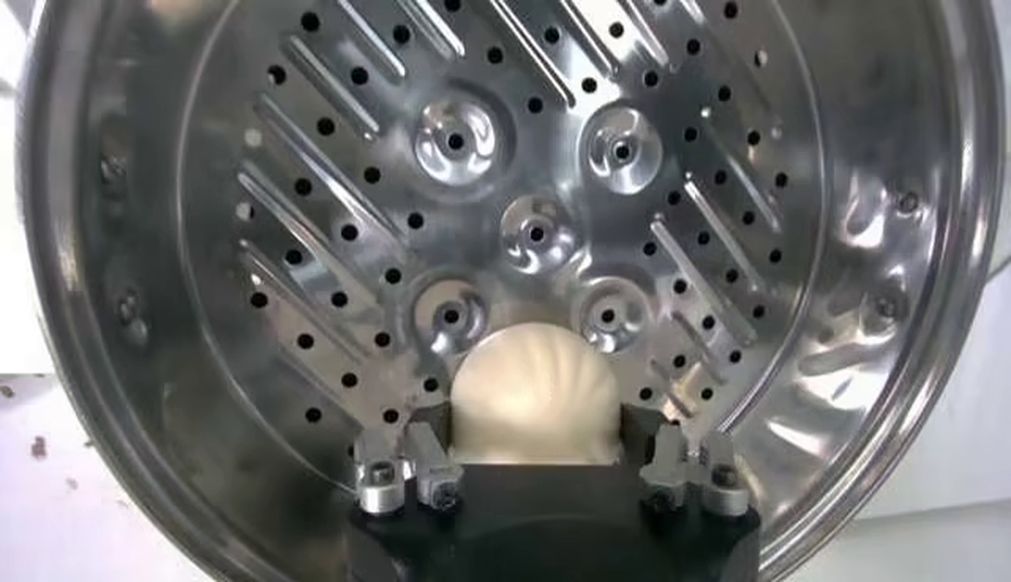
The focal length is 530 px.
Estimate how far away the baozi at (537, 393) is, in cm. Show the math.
True size: about 7.2 cm
Edges: (452, 393), (618, 393)
Size in the image = 618 - 452 = 166 px
Depth = focal length * true size / size in the image = 530 * 7.2 / 166 = 23.0 cm
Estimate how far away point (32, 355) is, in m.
0.319
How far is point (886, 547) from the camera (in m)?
0.464
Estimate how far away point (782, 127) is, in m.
0.238
